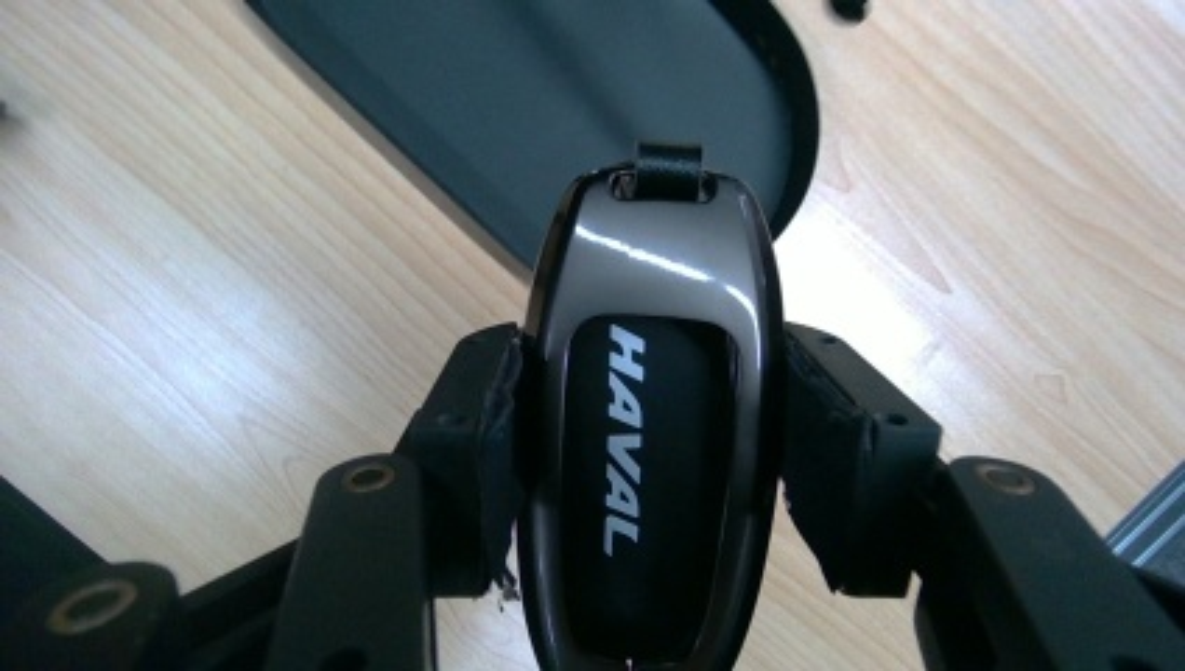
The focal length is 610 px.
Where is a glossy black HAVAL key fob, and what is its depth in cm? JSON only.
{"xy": [652, 331], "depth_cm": 8.6}
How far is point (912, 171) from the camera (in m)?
0.292
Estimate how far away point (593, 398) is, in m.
0.088
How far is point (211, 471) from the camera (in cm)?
29.7
